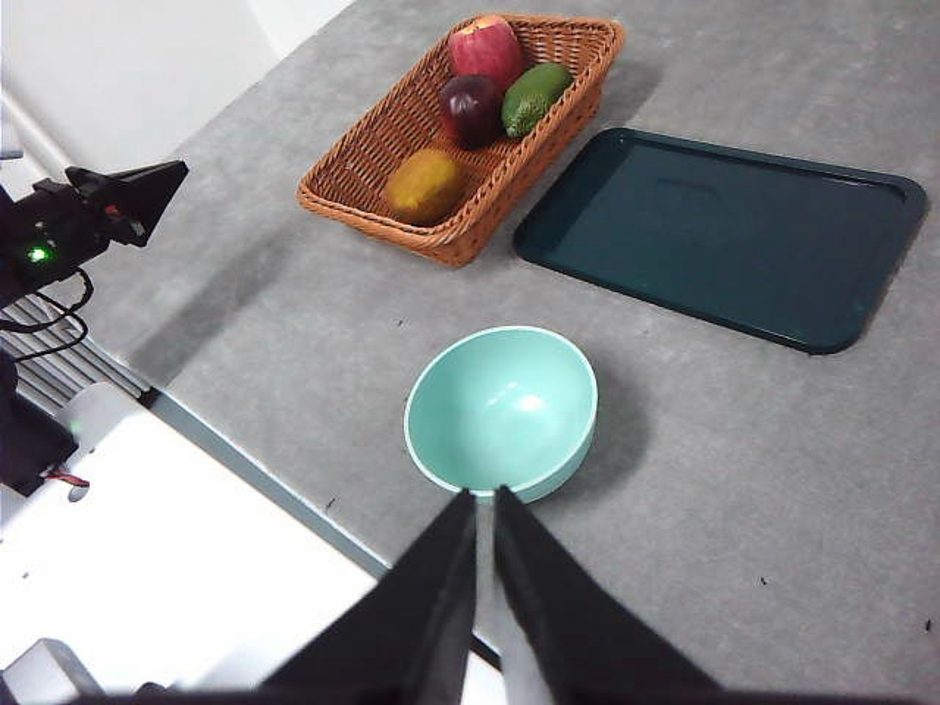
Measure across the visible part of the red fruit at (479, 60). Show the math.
Real span: about 6.5 cm
Endpoints: (455, 73), (517, 42)
Span in the image = sqrt((517 - 455)^2 + (73 - 42)^2) = 69 px
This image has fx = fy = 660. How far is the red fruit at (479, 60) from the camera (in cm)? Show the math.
Depth = focal length * real span / span in the image = 660 * 6.5 / 69 = 62.2 cm
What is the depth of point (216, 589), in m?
0.44
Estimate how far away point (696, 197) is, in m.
0.52
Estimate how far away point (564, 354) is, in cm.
42.0
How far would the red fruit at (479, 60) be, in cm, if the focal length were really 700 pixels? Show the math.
Depth = focal length * real span / span in the image = 700 * 6.5 / 69 = 65.9 cm
